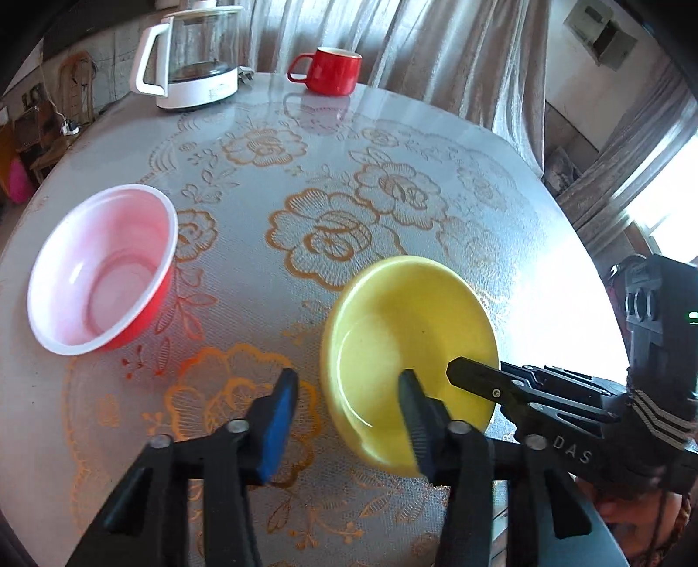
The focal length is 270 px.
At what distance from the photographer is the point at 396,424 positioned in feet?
0.465

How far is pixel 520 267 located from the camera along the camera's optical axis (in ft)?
0.870

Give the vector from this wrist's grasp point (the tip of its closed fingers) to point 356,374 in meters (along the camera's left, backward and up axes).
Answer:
(-0.006, -0.017, -0.005)

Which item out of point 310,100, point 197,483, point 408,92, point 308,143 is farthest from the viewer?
point 408,92

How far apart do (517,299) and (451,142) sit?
312 millimetres

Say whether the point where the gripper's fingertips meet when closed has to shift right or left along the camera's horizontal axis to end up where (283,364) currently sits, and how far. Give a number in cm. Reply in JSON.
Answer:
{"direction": "left", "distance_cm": 3.7}

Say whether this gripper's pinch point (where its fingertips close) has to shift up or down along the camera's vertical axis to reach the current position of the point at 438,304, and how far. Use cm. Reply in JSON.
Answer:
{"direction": "up", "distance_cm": 3.5}

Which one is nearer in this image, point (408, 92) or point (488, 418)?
point (488, 418)

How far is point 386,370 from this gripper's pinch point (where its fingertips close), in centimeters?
3.5

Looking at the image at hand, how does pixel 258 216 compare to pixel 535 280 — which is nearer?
pixel 258 216

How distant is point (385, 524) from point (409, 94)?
5.726 ft

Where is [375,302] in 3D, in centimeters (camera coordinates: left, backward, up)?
(-1.7, -15.3, 0.1)

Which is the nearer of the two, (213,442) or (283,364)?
(213,442)

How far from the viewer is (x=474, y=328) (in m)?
0.157

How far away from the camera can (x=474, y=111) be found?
1.094 meters

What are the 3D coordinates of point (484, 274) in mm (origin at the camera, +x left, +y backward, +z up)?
(-136, -237, 29)

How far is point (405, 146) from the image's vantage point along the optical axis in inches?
12.51

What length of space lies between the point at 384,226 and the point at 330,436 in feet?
0.571

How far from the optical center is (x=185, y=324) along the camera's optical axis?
5.74 inches

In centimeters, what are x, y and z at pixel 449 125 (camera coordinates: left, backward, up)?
(-21.0, -42.8, 36.4)

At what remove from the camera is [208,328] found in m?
0.150

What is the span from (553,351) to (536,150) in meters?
1.866

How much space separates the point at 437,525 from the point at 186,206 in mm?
305

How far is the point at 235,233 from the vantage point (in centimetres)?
18.5

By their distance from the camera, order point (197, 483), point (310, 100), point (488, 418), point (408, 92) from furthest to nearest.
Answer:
1. point (408, 92)
2. point (310, 100)
3. point (488, 418)
4. point (197, 483)

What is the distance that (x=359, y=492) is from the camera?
0.128 meters

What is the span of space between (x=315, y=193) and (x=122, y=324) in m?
0.189
